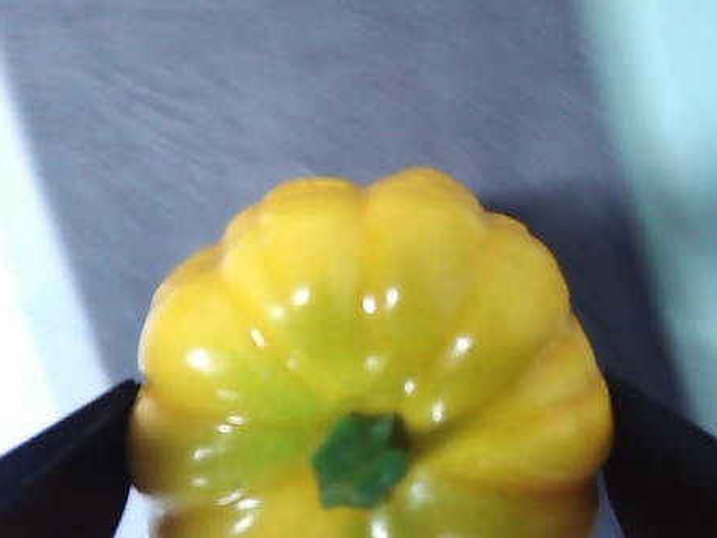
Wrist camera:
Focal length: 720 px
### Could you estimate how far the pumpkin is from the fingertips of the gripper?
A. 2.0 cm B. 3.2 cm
B. 3.2 cm

